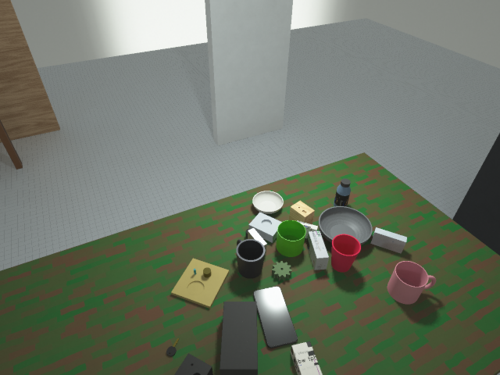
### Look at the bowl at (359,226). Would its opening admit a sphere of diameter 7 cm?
Yes

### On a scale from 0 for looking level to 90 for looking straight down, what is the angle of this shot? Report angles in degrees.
40

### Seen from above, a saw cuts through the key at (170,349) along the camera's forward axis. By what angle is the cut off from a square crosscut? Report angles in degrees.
67

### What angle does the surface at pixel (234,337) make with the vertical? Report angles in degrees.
90

